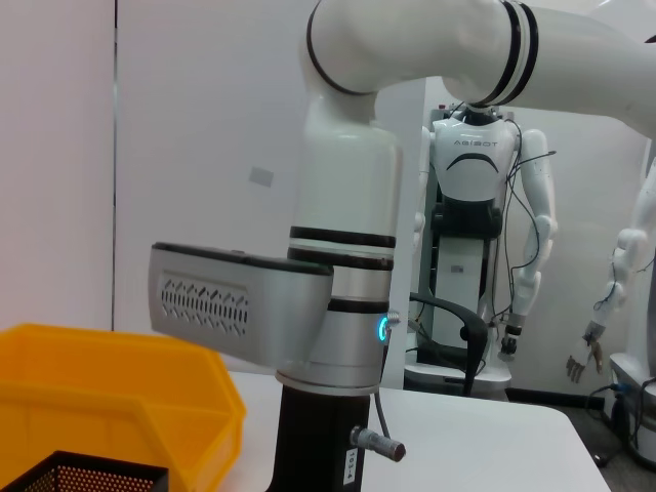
the point at (169, 75) depth (centimetres): 81.0
foreground pick, the point at (254, 396) vs the point at (531, 192): point at (254, 396)
real distance the point at (22, 215) to the point at (615, 446) (centimetres): 236.1
estimated 3D distance, the point at (612, 388) to the point at (254, 396) (centimetres): 222.2
